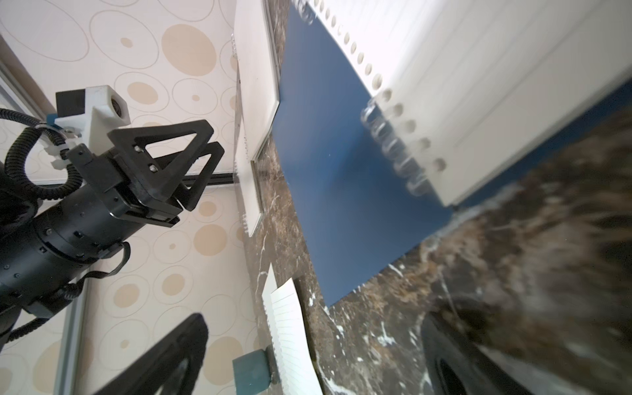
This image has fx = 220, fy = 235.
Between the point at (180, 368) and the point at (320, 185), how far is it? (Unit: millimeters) 132
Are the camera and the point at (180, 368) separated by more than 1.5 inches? Yes
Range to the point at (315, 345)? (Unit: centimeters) 23
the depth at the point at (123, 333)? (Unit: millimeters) 573
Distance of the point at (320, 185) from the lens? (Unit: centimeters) 18
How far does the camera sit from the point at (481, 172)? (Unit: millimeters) 74
